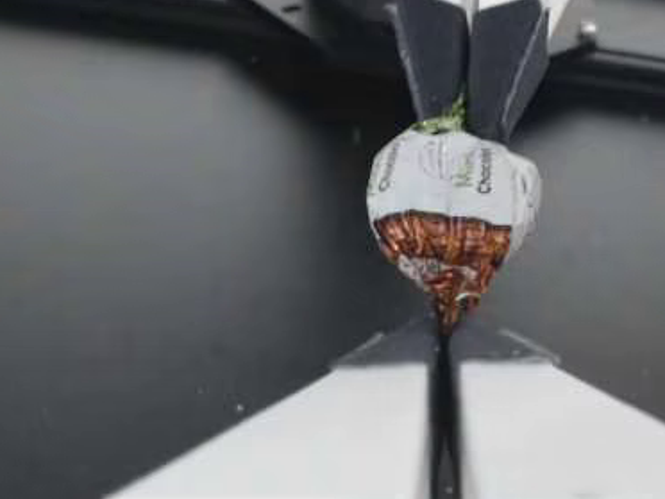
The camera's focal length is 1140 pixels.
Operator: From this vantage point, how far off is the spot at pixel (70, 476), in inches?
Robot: That's 14.4 inches.
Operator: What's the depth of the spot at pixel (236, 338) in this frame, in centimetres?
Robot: It's 42.2 centimetres away.
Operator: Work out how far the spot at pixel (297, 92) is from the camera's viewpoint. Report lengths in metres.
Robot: It's about 0.564 metres away.
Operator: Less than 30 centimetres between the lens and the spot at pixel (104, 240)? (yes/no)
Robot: no
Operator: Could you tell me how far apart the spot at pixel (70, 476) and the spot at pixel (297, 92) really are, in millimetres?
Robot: Roughly 255 millimetres.
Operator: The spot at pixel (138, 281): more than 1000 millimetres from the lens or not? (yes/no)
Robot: no
